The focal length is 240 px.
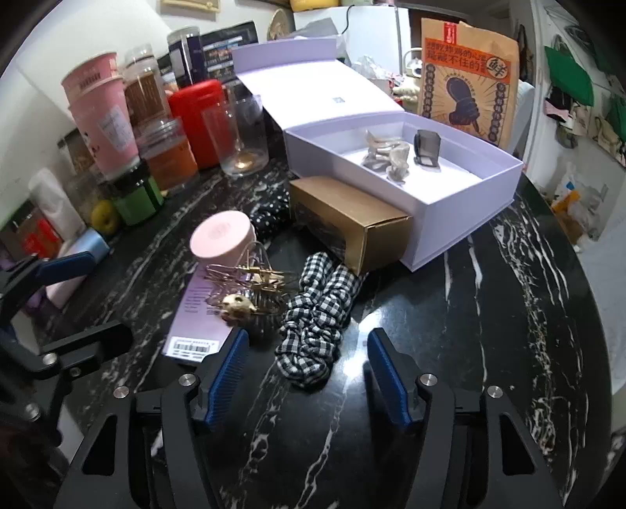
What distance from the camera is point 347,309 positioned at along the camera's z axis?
0.465ft

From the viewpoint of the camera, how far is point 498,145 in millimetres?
237

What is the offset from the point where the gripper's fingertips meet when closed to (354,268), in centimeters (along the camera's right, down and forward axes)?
(2.9, -3.6, 2.3)

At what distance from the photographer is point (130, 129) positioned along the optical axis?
0.703ft

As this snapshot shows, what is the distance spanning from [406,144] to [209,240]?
9.94 inches

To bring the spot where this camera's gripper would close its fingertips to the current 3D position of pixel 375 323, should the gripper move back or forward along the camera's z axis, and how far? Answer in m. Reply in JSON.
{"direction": "forward", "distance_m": 0.019}

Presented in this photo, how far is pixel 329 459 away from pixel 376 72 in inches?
25.88

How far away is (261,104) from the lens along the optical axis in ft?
0.880

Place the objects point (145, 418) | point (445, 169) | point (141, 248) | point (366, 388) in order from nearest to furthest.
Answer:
point (145, 418)
point (366, 388)
point (141, 248)
point (445, 169)

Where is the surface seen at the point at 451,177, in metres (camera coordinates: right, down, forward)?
(0.188, -0.118, 0.261)

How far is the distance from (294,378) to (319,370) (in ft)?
0.046

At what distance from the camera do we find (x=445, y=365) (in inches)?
4.75

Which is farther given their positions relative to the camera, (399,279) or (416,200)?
(399,279)

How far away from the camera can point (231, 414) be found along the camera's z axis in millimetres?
117

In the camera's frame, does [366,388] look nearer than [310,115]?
Yes

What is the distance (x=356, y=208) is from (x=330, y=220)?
0.063ft

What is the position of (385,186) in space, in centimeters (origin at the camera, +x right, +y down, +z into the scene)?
(5.5, -5.7, 15.8)

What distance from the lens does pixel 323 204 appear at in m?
0.160

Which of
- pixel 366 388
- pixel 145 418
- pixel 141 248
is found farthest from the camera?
pixel 141 248

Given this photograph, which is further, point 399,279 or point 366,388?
point 399,279

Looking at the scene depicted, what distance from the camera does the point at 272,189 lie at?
11.05 inches

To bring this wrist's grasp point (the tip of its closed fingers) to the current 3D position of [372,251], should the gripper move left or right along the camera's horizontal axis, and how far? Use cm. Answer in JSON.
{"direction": "right", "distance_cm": 3.8}

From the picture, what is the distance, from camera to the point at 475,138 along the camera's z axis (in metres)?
0.234

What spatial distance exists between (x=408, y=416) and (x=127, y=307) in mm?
235

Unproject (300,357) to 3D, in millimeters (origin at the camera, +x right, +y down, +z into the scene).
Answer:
(-4, 46, 118)

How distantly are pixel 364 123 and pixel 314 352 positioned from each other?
0.332 meters

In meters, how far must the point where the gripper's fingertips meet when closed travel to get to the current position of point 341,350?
0.025
